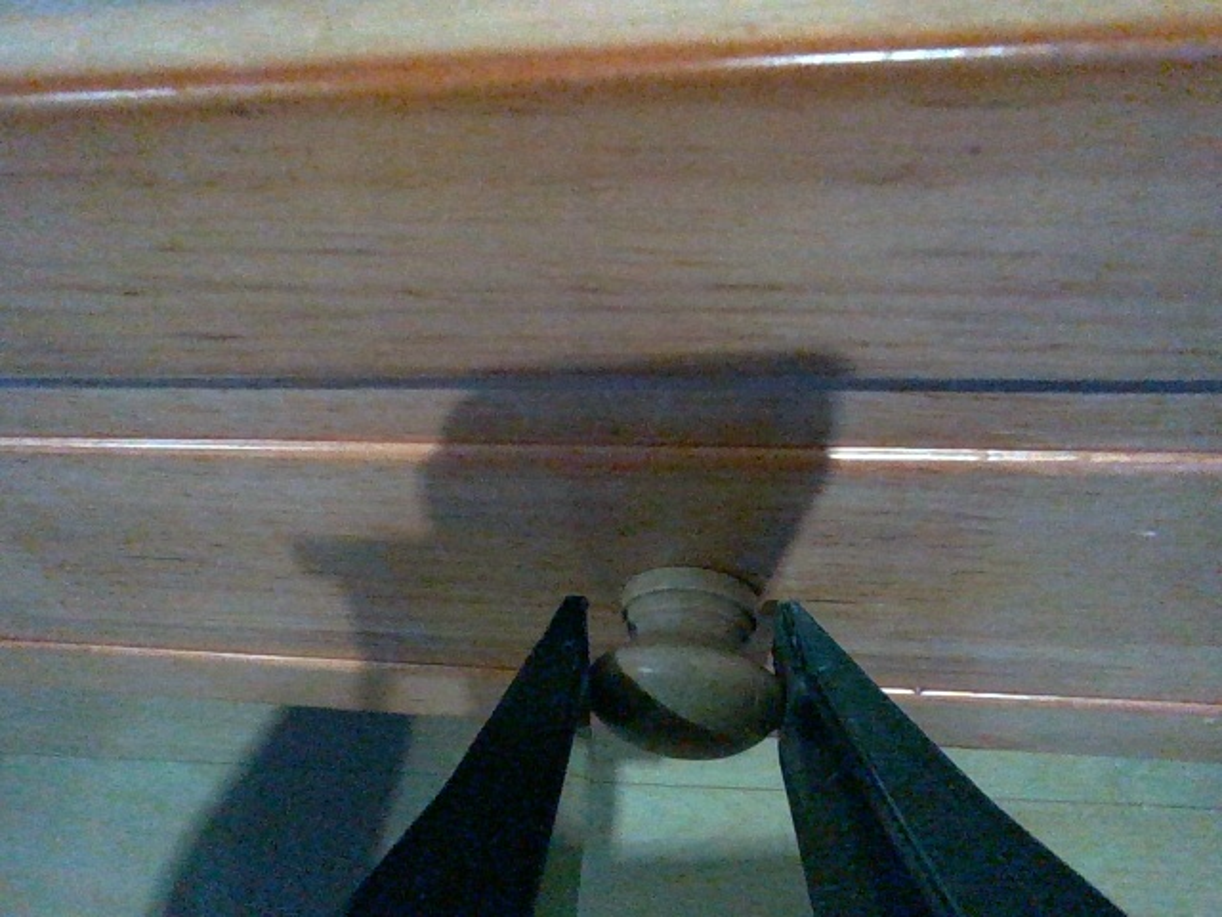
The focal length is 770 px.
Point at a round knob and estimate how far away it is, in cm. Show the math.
Pixel: (686, 696)
Endpoints: (686, 566), (686, 759)
Size in pixels = 759 - 566 = 193 px
Physical size ≈ 2.4 cm
Depth = focal length · physical size / size in pixels = 770 · 2.4 / 193 = 9.6 cm
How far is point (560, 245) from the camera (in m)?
0.060
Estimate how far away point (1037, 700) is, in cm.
13.5
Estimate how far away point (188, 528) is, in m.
0.107
